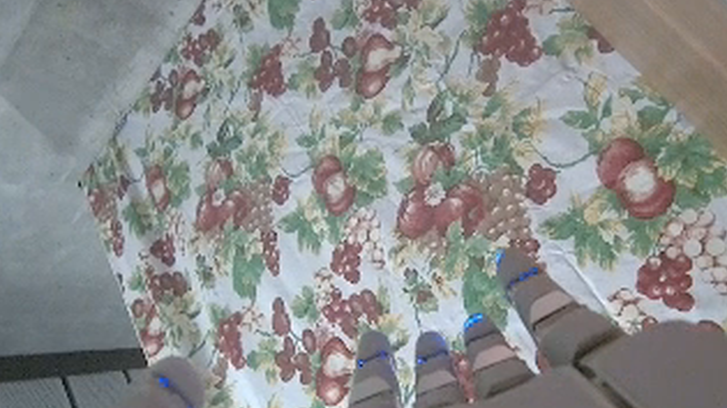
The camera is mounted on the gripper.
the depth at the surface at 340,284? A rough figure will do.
Around 75 cm.
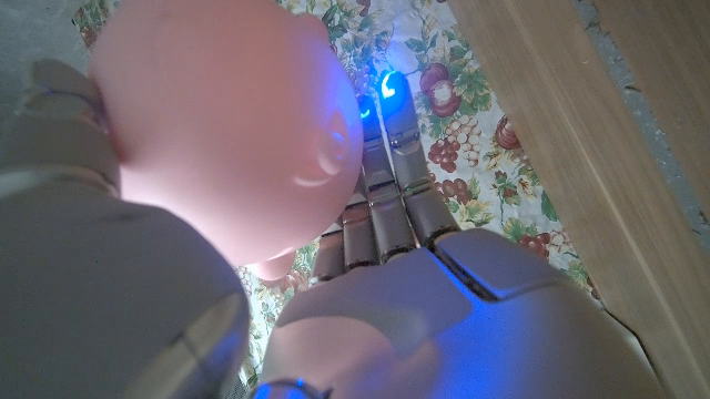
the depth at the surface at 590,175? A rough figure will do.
Around 31 cm.
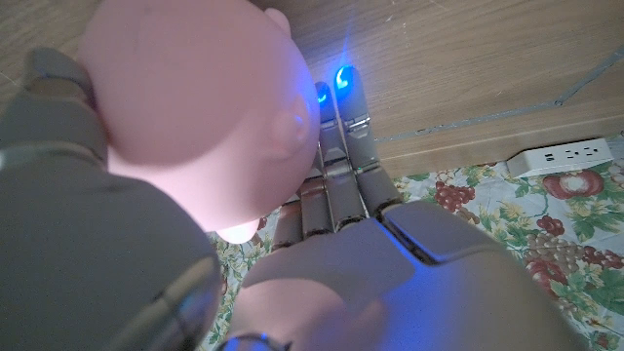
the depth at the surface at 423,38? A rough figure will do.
Around 20 cm.
